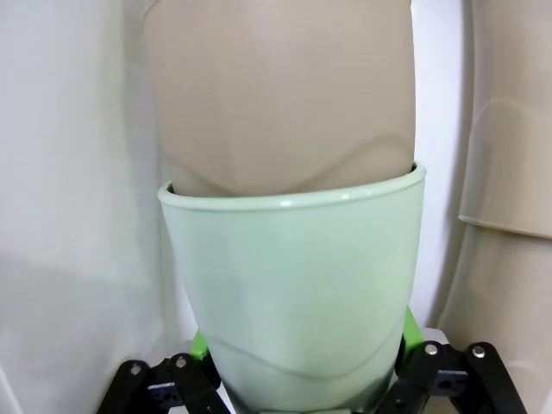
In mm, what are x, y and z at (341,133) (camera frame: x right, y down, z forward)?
(13, -16, 61)

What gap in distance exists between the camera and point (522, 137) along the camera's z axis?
0.10 meters

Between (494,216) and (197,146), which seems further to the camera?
(494,216)

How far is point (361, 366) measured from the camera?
0.08 meters

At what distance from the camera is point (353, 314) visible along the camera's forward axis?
72 millimetres

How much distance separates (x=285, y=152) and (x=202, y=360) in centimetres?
7.9

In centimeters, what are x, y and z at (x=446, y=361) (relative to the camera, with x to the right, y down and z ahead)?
(5.6, 4.9, 8.5)

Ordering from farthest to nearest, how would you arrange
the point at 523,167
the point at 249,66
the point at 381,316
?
the point at 523,167 → the point at 381,316 → the point at 249,66

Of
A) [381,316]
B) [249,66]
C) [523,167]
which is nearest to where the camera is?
[249,66]

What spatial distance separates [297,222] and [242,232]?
0.01 metres

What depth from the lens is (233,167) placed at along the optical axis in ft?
0.21

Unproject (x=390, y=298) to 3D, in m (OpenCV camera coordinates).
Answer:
(0.030, 0.022, 0.077)

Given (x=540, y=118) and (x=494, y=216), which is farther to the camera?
(x=494, y=216)

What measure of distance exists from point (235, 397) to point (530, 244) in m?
0.13

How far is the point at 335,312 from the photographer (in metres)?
0.07

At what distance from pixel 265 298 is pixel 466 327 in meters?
0.12

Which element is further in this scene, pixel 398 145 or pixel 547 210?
pixel 547 210

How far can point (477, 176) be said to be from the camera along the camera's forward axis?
12.8 cm

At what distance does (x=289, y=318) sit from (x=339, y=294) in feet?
0.04

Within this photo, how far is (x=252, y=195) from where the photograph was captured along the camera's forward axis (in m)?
0.07

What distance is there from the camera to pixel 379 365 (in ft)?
0.28

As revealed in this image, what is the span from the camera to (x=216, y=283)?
7.2 centimetres
